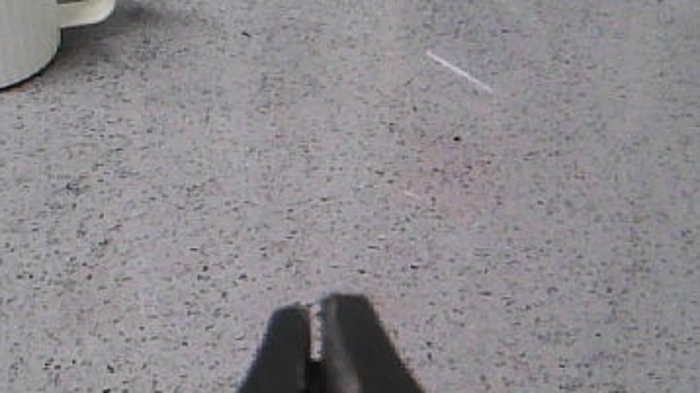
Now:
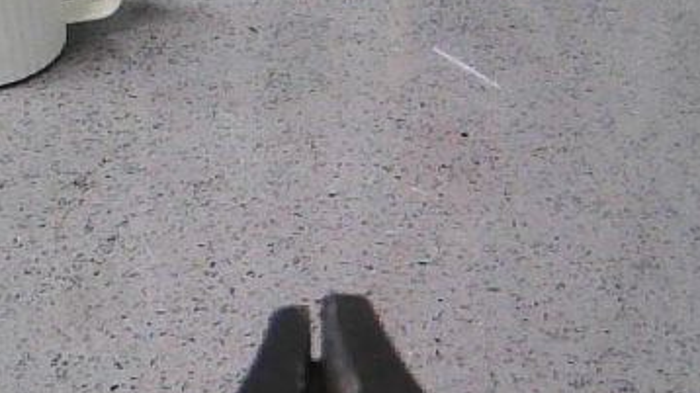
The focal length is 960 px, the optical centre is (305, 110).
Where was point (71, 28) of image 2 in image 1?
[64, 32]
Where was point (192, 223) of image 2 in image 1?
[185, 227]
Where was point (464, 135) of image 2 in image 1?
[456, 139]
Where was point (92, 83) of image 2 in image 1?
[85, 87]
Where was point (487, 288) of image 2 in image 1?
[479, 292]
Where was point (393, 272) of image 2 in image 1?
[386, 276]
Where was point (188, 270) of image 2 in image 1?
[181, 274]
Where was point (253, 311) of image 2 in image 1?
[245, 315]
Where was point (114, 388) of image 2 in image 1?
[106, 392]
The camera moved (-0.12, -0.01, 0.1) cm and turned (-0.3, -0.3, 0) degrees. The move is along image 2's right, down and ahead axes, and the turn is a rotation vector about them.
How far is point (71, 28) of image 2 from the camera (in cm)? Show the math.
Same point in image 1: (64, 32)
Lens distortion: small
Without the rotation = (64, 32) rotated by (0.3, 0.3, 0) degrees = (69, 27)
Parallax in x = 69 - 71 = -2 px, too small to triangulate
Estimated depth: about 48.2 cm
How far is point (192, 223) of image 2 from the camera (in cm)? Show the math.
Same point in image 1: (185, 227)
Lens distortion: small
Without the rotation = (185, 227) rotated by (0.3, 0.3, 0) degrees = (190, 222)
Parallax in x = 190 - 192 = -2 px, too small to triangulate
Estimated depth: about 38.0 cm
